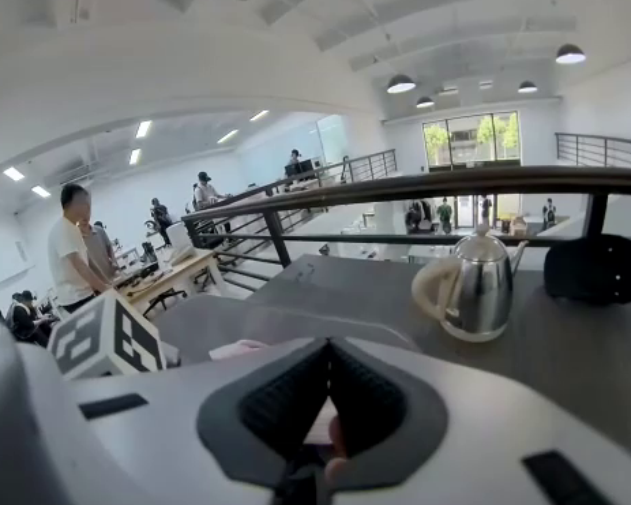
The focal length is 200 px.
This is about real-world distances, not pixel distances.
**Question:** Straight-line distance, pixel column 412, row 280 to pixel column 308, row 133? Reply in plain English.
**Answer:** Pixel column 308, row 133 lies at a distance from pixel column 412, row 280 of about 5.5 m.

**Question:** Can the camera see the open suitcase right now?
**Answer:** No

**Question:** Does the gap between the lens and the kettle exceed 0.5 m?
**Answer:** No

